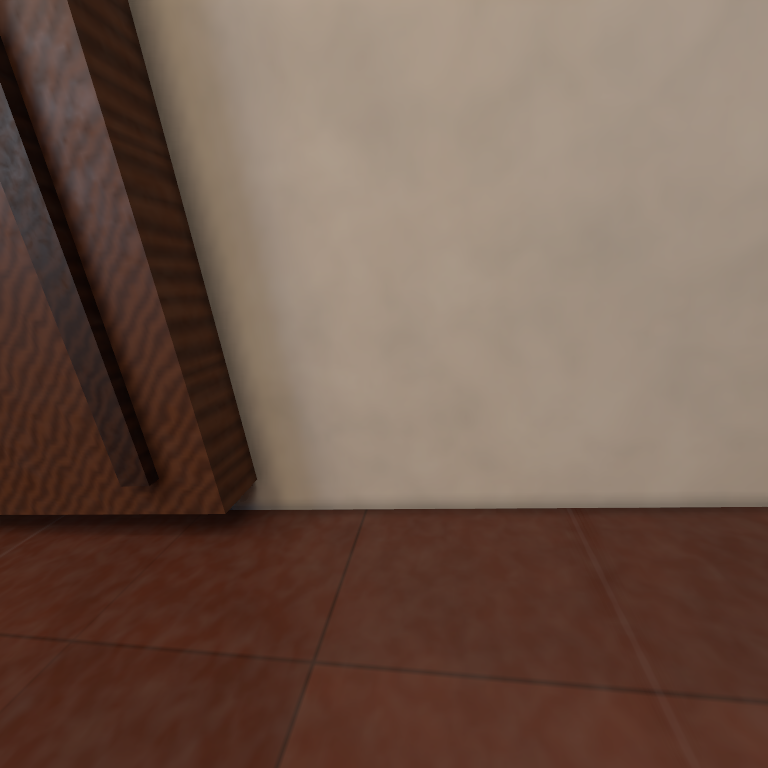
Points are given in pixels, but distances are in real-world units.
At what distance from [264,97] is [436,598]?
1022mm

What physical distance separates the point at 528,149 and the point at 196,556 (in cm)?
113.7

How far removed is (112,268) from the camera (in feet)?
2.329

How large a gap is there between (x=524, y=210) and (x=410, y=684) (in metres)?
0.829

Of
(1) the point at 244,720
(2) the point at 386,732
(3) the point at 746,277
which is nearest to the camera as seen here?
(2) the point at 386,732

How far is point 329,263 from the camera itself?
78.1cm

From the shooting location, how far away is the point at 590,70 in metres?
0.607

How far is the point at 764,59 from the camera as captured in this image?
1.858 ft

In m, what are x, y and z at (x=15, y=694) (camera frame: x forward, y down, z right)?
(0.606, 0.525, -0.623)

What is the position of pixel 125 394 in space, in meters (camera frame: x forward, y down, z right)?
(0.789, 0.023, -0.569)

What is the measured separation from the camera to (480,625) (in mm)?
610

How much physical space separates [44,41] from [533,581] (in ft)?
4.200

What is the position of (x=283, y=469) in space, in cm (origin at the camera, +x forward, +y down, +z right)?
(97.0, 23.1, -27.2)

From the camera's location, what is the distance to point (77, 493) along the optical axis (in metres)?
0.922

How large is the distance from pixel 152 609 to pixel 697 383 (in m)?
1.206

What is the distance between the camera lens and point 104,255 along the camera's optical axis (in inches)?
27.72

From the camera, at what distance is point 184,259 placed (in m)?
0.789

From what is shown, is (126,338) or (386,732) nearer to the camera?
(386,732)

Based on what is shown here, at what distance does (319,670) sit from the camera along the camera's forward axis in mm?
575

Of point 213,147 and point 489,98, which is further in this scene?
point 213,147

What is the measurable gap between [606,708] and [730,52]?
3.273 ft

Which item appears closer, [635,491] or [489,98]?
[489,98]

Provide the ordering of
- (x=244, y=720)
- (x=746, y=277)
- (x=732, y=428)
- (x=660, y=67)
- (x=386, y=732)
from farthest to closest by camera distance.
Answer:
(x=732, y=428) > (x=746, y=277) > (x=660, y=67) > (x=244, y=720) > (x=386, y=732)
